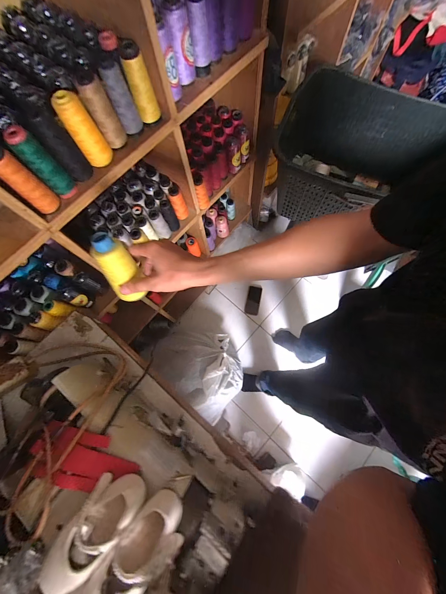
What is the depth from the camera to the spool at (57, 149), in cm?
38.8
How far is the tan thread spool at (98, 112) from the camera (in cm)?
40.4
